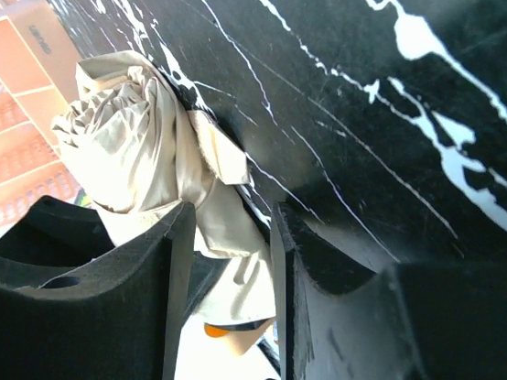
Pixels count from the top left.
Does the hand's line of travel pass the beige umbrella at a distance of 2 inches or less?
yes
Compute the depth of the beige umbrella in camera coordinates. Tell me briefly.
About 6.3 inches.
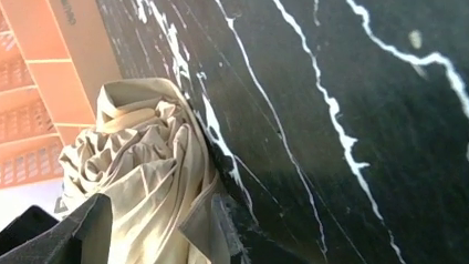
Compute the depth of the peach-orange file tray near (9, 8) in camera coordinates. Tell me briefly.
About 18.9 inches.
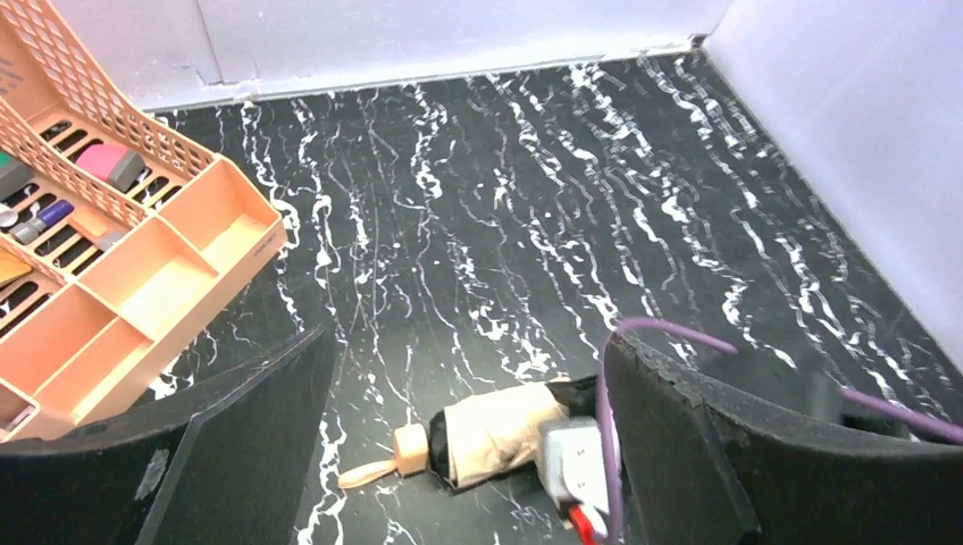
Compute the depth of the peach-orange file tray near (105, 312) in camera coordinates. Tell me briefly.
About 16.0 inches.
